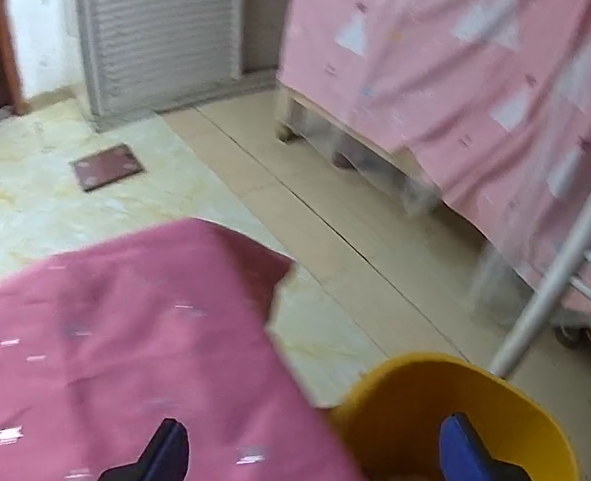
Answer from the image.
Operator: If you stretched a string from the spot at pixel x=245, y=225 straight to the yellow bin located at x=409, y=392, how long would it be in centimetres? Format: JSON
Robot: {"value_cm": 113.6}
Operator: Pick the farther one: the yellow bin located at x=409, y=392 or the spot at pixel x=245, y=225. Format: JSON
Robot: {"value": "spot at pixel x=245, y=225"}
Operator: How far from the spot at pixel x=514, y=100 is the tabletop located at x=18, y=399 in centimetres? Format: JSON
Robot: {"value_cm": 120.9}
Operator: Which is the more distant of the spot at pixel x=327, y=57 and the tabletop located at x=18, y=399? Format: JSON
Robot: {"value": "spot at pixel x=327, y=57"}
